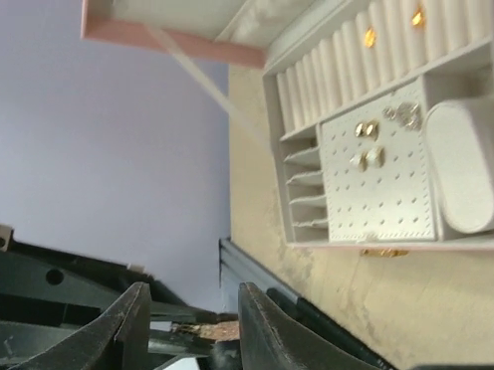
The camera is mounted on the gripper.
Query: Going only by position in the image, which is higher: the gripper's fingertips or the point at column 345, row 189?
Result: The point at column 345, row 189 is higher in the image.
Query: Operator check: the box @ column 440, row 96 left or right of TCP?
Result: Right for the box.
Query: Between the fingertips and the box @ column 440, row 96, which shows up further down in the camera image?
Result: The fingertips are further down in the camera image.
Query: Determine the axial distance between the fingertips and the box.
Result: Close to 14.0 cm.
